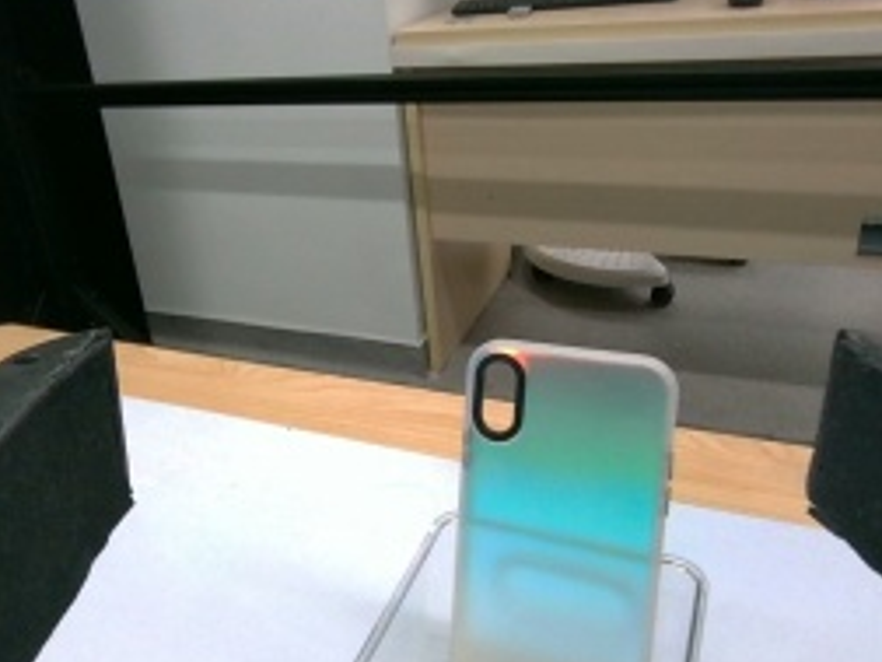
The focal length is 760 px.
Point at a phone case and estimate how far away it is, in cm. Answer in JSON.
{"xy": [565, 471], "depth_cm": 26.9}
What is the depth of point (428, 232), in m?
1.608
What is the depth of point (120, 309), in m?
1.688
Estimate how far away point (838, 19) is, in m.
1.127
